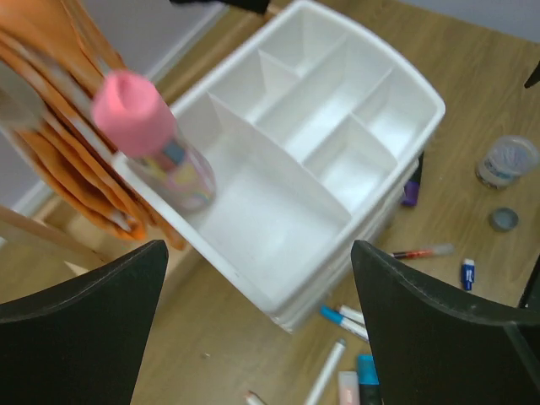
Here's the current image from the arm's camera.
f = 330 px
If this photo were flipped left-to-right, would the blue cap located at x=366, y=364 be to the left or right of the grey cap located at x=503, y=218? right
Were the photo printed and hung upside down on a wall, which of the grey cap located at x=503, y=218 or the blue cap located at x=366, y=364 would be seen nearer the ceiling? the blue cap
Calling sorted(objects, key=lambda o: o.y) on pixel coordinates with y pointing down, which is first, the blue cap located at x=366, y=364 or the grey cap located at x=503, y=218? the grey cap
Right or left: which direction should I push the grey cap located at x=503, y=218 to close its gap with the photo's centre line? left
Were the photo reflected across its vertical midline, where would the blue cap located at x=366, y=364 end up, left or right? left
